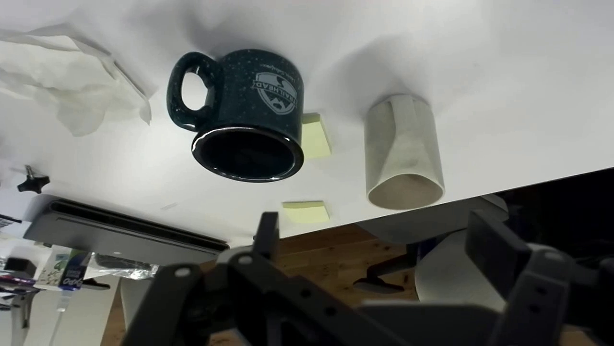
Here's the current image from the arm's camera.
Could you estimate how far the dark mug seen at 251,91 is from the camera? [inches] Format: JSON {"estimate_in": 12}
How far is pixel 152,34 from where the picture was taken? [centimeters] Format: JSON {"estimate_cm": 32}
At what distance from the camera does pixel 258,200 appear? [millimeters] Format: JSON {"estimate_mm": 643}
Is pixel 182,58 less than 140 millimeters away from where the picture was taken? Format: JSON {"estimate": false}
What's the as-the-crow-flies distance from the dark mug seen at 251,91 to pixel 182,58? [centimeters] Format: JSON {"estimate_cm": 7}
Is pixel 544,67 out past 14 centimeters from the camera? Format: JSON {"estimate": true}
